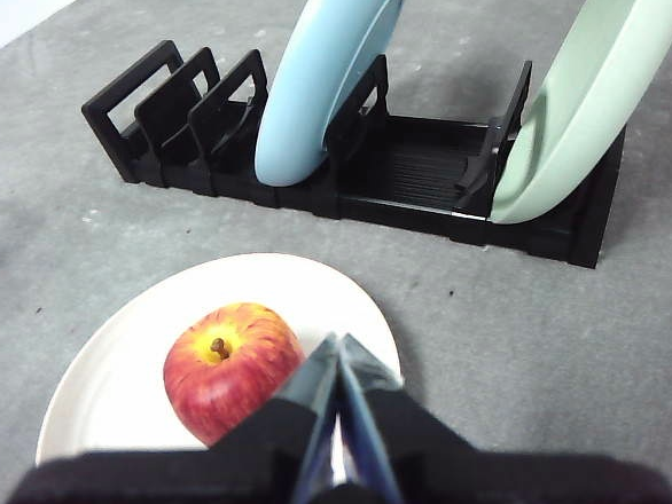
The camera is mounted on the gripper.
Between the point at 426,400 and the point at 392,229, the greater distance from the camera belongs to the point at 392,229.
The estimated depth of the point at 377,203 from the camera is 37 cm.
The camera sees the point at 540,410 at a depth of 27 cm.
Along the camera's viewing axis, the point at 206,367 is 24 cm out.
